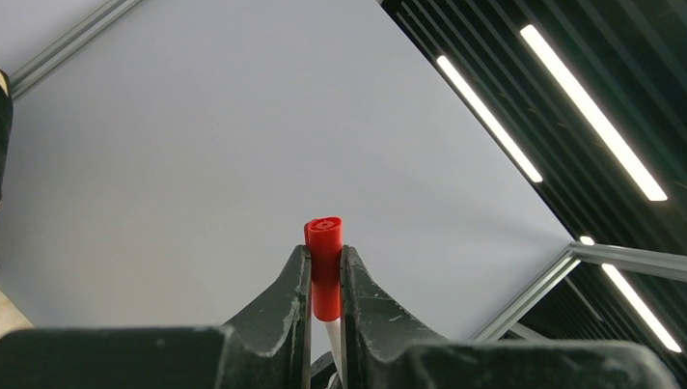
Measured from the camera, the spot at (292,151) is 0.870 m away.
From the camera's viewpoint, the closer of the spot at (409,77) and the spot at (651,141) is the spot at (409,77).
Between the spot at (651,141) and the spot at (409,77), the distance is 1.881 m.
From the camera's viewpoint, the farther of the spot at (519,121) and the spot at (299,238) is the spot at (519,121).
